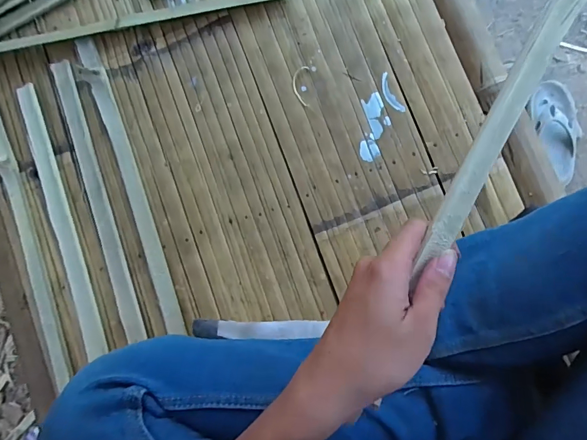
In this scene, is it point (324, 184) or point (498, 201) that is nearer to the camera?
point (498, 201)

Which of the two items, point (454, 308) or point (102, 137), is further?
point (102, 137)

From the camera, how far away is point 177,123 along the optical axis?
1.828 feet

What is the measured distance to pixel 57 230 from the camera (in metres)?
0.591

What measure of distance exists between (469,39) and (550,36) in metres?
0.257

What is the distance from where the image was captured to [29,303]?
60.8 centimetres

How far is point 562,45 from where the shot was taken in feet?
3.202

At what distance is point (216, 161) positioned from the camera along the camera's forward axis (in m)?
0.548

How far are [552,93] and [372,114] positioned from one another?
755mm

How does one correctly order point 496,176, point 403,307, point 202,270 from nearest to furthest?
1. point 403,307
2. point 496,176
3. point 202,270

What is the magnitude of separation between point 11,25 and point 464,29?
659mm

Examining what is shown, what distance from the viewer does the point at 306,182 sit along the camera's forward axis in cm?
51.4

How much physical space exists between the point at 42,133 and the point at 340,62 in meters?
0.445

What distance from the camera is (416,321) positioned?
0.247 metres

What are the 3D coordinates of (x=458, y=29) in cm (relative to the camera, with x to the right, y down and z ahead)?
(21.5, -24.7, 46.0)

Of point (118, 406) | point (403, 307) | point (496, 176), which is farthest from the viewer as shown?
point (496, 176)

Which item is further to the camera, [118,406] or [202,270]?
[202,270]

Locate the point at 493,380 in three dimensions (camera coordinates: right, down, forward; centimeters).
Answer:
(19.1, 15.0, 35.9)

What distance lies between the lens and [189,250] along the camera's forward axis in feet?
1.818

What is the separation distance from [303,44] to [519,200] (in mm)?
345

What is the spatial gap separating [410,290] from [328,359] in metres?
0.072

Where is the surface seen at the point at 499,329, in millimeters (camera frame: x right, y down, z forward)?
(176, 92, 319)

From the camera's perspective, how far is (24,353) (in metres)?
0.614
